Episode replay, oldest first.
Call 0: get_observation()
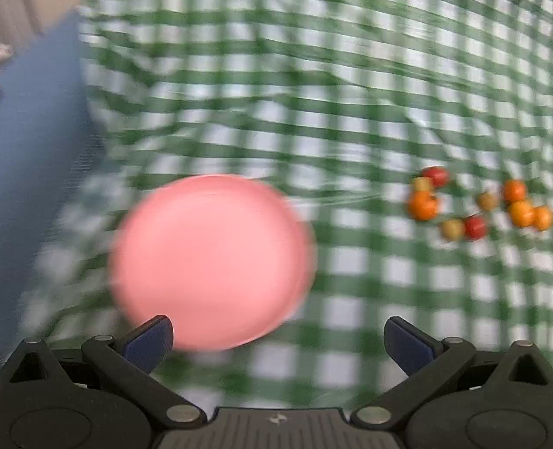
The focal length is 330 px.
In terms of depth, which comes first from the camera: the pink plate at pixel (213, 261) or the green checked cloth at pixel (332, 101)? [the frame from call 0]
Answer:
the pink plate
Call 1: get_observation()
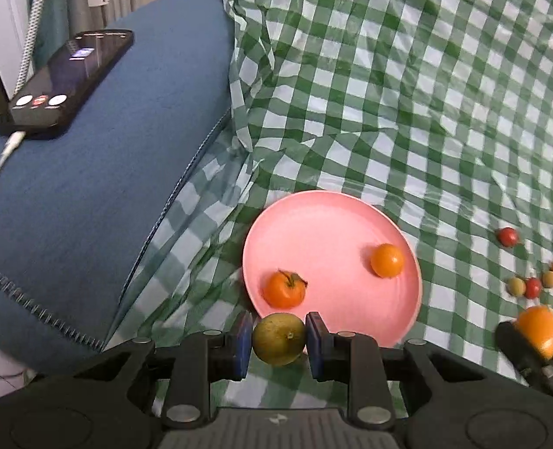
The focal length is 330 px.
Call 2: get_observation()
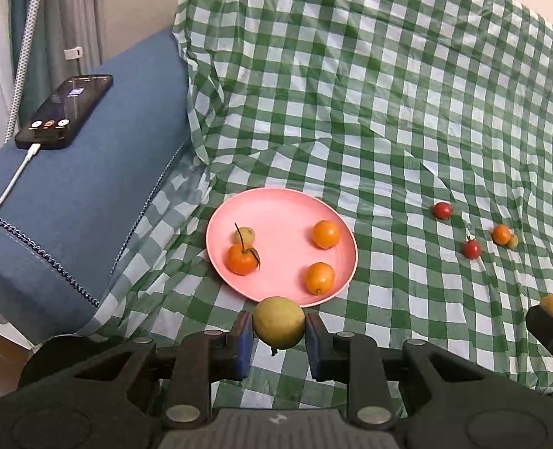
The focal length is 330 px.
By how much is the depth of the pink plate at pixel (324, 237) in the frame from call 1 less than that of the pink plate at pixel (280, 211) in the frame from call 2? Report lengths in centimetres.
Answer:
10.5 cm
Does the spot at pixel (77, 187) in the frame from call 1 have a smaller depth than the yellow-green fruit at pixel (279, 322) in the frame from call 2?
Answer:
no
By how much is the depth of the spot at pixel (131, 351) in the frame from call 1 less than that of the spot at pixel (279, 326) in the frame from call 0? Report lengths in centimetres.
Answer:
21.9 cm
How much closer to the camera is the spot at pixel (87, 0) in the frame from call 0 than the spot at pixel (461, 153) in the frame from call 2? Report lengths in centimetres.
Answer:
25.9 cm
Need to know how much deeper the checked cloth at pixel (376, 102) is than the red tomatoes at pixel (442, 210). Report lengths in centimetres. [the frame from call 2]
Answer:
11.3 cm
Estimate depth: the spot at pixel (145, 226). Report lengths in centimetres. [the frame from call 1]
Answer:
28.2 cm
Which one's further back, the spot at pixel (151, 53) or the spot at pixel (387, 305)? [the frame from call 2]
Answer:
the spot at pixel (151, 53)
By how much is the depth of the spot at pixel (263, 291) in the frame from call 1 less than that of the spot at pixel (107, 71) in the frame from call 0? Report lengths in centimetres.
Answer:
5.4 cm
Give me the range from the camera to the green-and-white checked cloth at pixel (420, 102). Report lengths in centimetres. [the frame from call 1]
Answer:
49.8 cm
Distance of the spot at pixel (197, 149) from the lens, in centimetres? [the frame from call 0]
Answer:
41.7 cm
